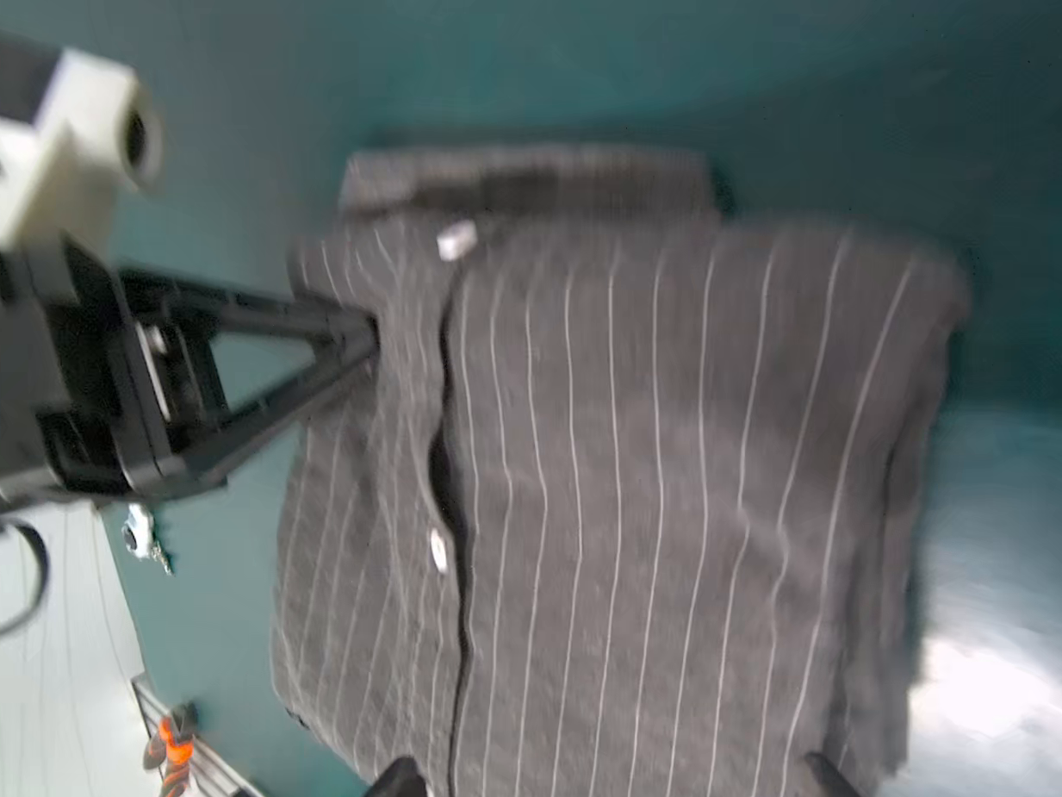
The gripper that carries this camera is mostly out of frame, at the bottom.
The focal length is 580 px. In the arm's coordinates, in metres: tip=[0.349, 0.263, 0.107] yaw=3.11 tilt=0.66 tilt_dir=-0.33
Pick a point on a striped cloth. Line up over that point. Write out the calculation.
Striped cloth: at (647, 495)
Going straight down, the gripper lands at: (739, 609)
Gap right in the image ≈ -0.028 m
Gap up in the image ≈ 0.023 m
Image right, in the arm's axes = (cos(yaw), sin(yaw)) = (cos(3.11), sin(3.11)) = (-1.000, 0.032)
Image up, in the arm's axes = (-sin(yaw), cos(yaw)) = (-0.032, -1.000)
Move = gap right × image right + gap up × image up = -0.028 × (-1.000, 0.032) + 0.023 × (-0.032, -1.000) = (0.027, -0.024) m
New position = tip + move = (0.349, 0.263) + (0.027, -0.024) = (0.376, 0.239) m
Length of the move = √(0.027² + (-0.024)²) = 0.036 m
Already lined up (within 0.02 m)? 0.036 ≥ 0.02, so no
